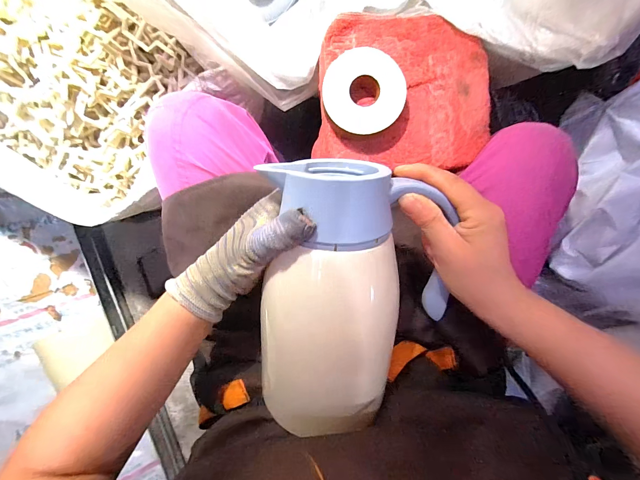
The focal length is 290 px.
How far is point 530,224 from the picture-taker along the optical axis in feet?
1.091

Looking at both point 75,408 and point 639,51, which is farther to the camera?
point 639,51

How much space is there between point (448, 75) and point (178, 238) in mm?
393

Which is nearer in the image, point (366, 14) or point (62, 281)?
point (366, 14)

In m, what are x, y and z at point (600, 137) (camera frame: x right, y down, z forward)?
(0.410, -0.150, 0.422)

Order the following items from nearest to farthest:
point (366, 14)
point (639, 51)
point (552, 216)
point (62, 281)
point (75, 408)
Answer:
point (75, 408)
point (552, 216)
point (366, 14)
point (62, 281)
point (639, 51)

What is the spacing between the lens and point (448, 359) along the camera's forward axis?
35.1 cm

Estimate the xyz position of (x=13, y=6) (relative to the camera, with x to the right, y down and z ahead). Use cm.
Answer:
(-33.2, -25.3, 31.3)

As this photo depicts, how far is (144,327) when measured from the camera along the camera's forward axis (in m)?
0.244

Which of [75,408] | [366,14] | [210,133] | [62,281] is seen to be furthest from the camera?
[62,281]

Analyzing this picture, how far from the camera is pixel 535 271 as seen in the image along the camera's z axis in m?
0.350

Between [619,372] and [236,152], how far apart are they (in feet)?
1.266

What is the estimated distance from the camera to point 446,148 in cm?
37.9

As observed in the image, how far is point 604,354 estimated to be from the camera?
0.220 m

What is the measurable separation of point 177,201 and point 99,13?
26.4 centimetres

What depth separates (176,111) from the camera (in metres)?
0.293

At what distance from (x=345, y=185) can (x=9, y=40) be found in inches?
16.82

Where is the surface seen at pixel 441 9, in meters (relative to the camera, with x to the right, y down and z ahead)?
(0.153, -0.291, 0.364)

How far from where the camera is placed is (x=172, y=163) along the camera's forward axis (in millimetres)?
297

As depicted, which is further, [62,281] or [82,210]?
[62,281]

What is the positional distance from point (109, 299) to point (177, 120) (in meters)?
0.403

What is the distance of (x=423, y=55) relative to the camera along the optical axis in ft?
1.221

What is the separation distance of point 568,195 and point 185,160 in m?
0.436
